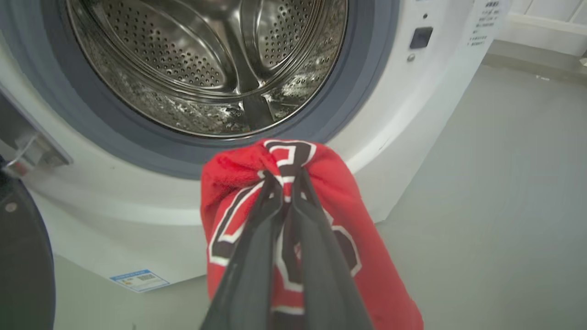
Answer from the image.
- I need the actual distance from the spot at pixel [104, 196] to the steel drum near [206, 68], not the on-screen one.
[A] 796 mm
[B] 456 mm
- [B]
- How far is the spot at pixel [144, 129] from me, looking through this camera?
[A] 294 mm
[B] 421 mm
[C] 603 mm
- [A]
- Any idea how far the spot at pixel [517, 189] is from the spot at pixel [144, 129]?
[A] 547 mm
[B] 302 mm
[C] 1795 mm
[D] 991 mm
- [D]
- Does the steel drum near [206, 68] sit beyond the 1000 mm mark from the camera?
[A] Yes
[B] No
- [B]
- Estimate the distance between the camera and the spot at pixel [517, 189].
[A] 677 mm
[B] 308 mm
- [A]
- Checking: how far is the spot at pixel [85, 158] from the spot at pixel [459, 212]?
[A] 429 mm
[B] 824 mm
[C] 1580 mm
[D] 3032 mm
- [B]
